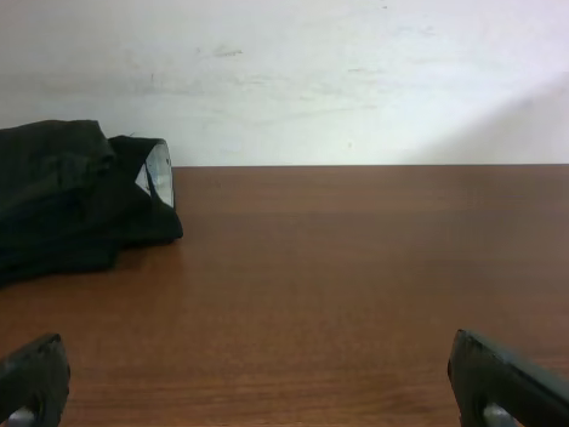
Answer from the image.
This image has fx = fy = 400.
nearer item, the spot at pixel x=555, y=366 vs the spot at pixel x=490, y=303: the spot at pixel x=555, y=366
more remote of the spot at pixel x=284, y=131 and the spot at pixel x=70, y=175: the spot at pixel x=284, y=131
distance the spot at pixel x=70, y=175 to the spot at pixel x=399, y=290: 0.34 m
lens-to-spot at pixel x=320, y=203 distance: 0.53 m
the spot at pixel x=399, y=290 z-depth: 0.38 m
